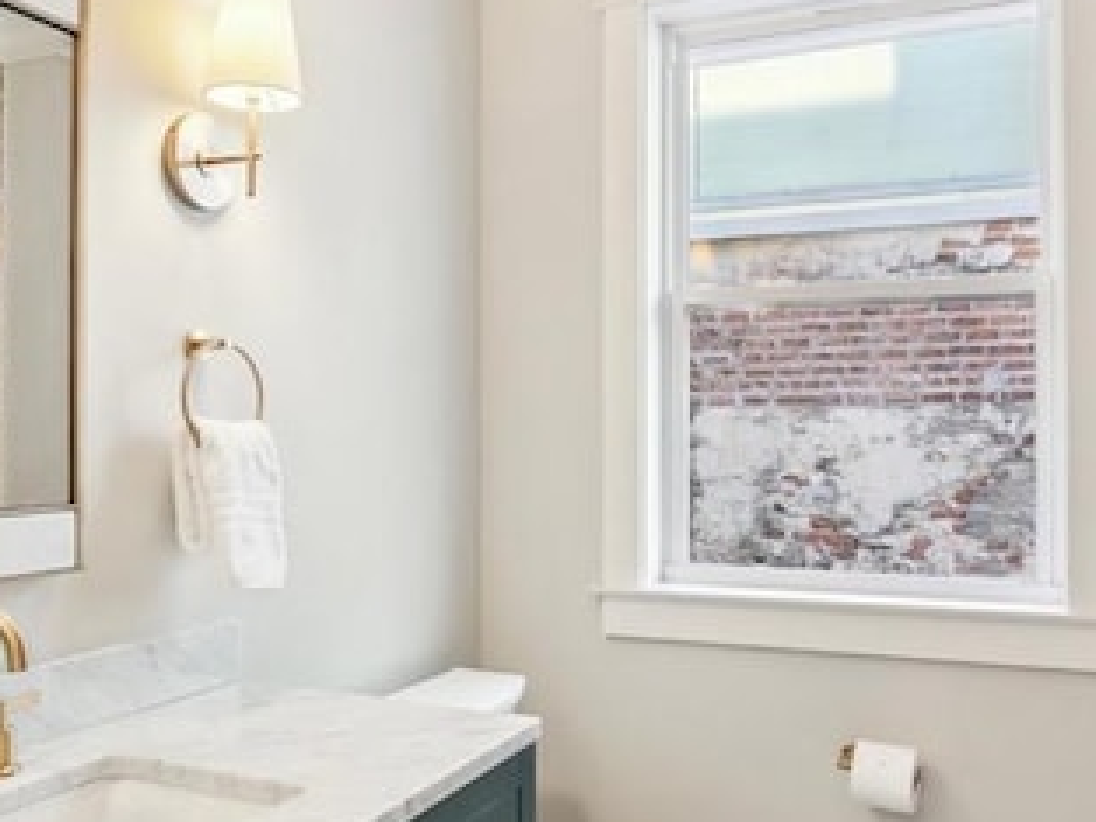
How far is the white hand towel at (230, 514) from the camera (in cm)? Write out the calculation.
Opposite edges: (235, 420), (244, 588)
Physical span ≈ 25.8 cm
Span in pixels = sqrt((244 - 235)^2 + (588 - 420)^2) = 168 px
Focal length ≈ 1160 px
Distance from the camera = focal length * physical span / span in pixels = 1160 * 25.8 / 168 = 178.1 cm
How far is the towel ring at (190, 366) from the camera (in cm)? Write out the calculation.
Opposite edges: (199, 331), (199, 442)
Physical span ≈ 17.5 cm
Span in pixels = 442 - 331 = 111 px
Distance from the camera = focal length * physical span / span in pixels = 1160 * 17.5 / 111 = 182.9 cm
